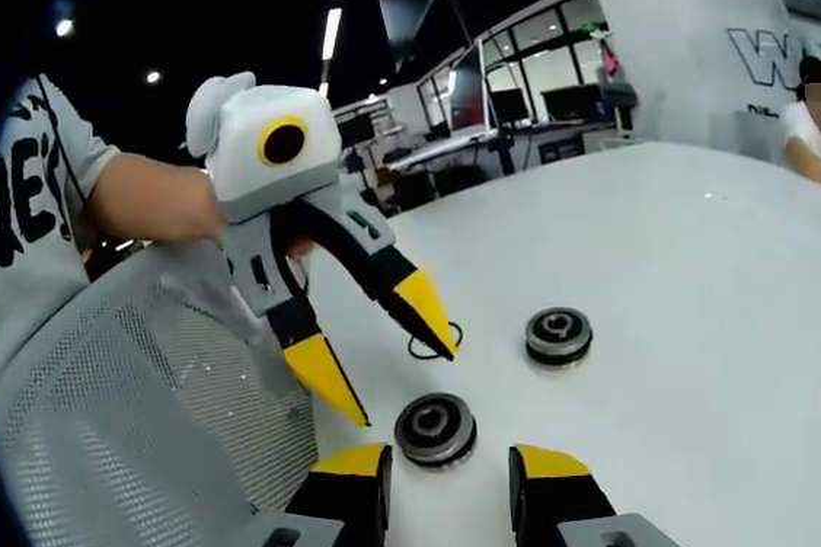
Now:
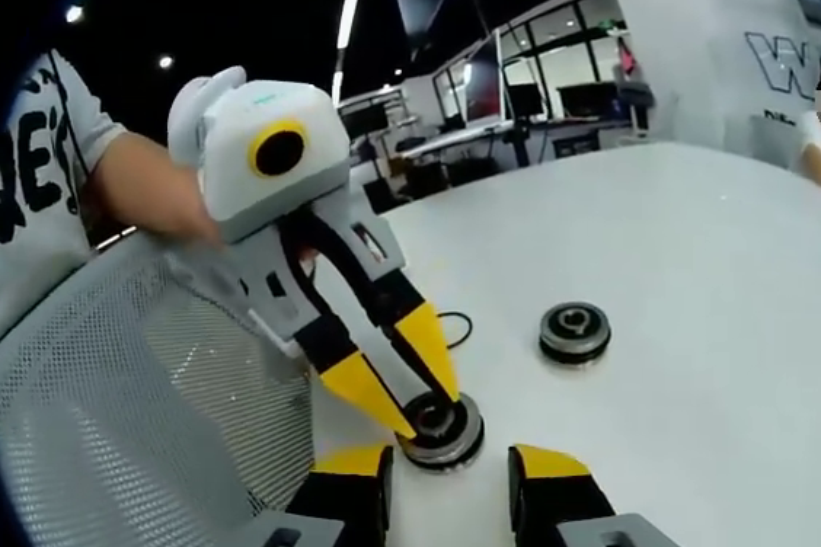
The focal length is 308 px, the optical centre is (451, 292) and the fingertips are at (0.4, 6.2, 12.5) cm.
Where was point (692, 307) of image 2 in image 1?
[673, 306]
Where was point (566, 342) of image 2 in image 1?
[551, 345]
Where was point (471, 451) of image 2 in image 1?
[465, 449]
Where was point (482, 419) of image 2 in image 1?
[474, 419]
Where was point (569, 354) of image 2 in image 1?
[554, 356]
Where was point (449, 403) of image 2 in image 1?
[443, 405]
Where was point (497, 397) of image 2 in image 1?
[487, 399]
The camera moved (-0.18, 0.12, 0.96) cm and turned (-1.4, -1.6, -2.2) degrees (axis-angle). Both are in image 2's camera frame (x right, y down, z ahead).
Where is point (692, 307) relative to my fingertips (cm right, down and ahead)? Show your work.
Match in image 1: (673, 306)
Lens distortion: too large to triangulate
Estimated depth: about 16.3 cm
Right of the camera: about 16.4 cm
Down from the camera: about 1.0 cm
Offset = (right, down, depth) - fingertips = (16.4, 1.0, 16.3) - (0.4, 6.2, 12.5) = (16.0, -5.2, 3.8) cm
Between the fingers? no
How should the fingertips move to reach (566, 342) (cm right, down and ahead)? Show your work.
Match in image 1: (551, 345)
Lens distortion: small
With the camera's turn undone = (551, 345) rotated by (1.4, 1.6, 2.2) degrees = (558, 342)
Disparity in x = 558 - 566 = -8 px, too small to triangulate
Estimated depth: about 15.6 cm
Right of the camera: about 6.2 cm
Down from the camera: about 2.7 cm
Offset = (right, down, depth) - fingertips = (6.2, 2.7, 15.6) - (0.4, 6.2, 12.5) = (5.8, -3.5, 3.1) cm
Between the fingers? no
